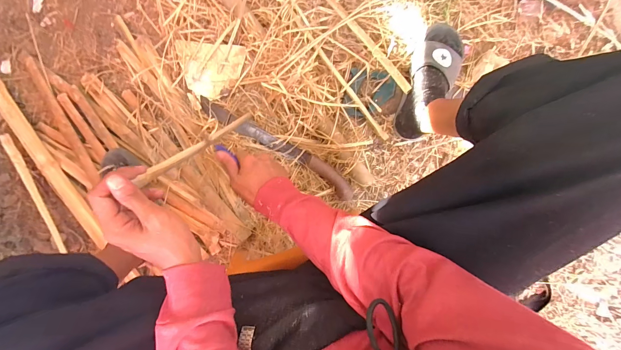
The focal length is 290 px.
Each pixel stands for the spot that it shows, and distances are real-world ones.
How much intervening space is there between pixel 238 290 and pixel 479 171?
12.30 inches

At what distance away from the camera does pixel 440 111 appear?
0.534 m

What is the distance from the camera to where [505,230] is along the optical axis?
0.910 feet

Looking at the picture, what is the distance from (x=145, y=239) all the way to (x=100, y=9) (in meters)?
0.753

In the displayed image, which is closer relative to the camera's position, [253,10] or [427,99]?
[427,99]

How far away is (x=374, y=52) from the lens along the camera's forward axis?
62.3 cm

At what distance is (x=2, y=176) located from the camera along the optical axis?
72.7 centimetres

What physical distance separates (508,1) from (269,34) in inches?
21.76

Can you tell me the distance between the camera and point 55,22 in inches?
29.76

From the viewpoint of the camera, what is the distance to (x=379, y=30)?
67.1 centimetres

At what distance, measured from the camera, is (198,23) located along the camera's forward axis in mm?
697

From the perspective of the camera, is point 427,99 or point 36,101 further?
point 36,101

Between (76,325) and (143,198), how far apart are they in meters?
0.133

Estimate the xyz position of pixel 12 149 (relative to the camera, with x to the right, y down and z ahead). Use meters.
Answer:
(-0.697, -0.059, 0.688)

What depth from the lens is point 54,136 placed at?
727 millimetres

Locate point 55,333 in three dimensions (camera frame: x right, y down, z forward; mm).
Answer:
(-235, 146, 272)

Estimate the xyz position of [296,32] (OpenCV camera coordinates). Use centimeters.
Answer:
(-3.2, -32.0, 66.0)

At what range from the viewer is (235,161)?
46.3 cm

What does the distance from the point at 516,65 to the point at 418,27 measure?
33.7 centimetres

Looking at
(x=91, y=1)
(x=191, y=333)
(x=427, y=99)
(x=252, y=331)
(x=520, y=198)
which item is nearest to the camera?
(x=520, y=198)

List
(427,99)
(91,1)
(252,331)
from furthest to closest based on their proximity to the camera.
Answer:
(91,1), (427,99), (252,331)

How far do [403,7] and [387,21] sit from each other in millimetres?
45
